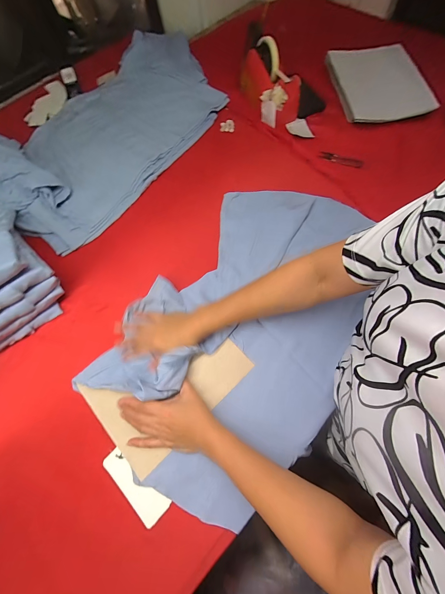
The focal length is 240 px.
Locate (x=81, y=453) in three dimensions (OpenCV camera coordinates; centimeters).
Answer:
(-23.3, 25.8, 39.7)

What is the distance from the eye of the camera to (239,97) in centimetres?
63.8

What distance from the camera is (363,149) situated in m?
0.581

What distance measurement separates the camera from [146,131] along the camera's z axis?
0.659 meters

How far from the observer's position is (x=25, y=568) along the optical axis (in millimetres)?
340

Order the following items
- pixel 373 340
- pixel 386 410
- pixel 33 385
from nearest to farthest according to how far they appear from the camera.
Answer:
1. pixel 386 410
2. pixel 373 340
3. pixel 33 385

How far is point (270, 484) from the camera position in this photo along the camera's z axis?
0.987 ft

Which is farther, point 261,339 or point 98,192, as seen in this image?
point 98,192

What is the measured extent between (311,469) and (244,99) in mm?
873

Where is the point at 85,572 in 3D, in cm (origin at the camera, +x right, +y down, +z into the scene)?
(-19.4, 38.9, 33.9)

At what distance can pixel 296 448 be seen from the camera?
1.259 feet

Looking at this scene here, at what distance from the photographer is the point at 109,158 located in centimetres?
59.4

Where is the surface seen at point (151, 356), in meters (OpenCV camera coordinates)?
(-0.125, 0.105, 0.423)

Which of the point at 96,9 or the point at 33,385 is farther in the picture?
the point at 96,9

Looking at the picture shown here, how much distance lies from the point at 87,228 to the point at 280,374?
522 mm

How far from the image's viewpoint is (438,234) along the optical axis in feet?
0.721

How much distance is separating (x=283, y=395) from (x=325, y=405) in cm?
7.1

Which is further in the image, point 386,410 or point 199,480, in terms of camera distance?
point 199,480

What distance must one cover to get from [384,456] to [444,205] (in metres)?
0.225

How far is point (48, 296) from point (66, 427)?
0.237m

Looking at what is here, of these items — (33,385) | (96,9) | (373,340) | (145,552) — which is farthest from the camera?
(96,9)

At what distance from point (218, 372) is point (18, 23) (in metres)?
1.404

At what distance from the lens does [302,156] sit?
0.587 metres
